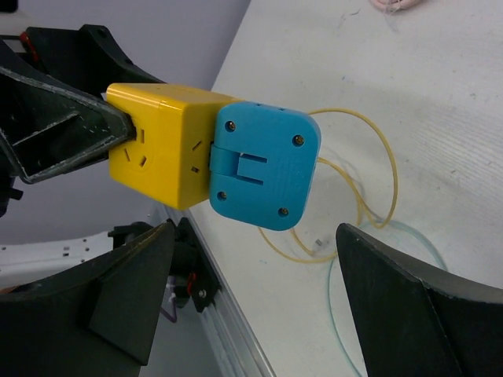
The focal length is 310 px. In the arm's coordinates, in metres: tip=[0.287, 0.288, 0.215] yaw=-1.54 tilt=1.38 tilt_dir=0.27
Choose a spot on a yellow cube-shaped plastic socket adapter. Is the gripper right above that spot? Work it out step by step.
Yellow cube-shaped plastic socket adapter: at (163, 164)
Spot straight below the gripper: (433, 269)
Offset right in the image: about -0.028 m
Offset up in the image: about 0.034 m
Image right, in the arm's axes = (cos(yaw), sin(yaw)) = (cos(-1.54), sin(-1.54)) = (0.031, -1.000)
Image up, in the arm's axes = (-sin(yaw), cos(yaw)) = (1.000, 0.031)
Move = offset right * image right + offset up * image up = -0.028 * (0.031, -1.000) + 0.034 * (1.000, 0.031) = (0.033, 0.029) m
Target = tip + move = (0.287, 0.288) + (0.033, 0.029) = (0.320, 0.317) m
Distance to move = sqrt(0.033^2 + 0.029^2) = 0.044 m
Lined up (within 0.02 m)? 0.044 >= 0.02, so no
